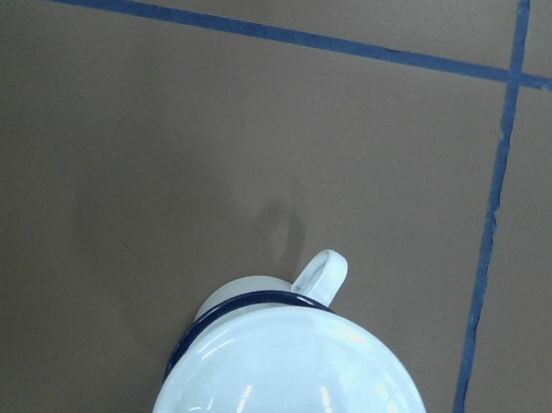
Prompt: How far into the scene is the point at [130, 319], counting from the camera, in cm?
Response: 33.3

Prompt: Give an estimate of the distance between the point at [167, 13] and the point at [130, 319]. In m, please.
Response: 0.222

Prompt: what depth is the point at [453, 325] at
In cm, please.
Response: 35.7

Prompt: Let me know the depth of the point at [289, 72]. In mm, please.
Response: 343

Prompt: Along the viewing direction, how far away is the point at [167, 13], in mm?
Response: 334

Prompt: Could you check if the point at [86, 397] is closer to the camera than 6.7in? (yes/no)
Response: no

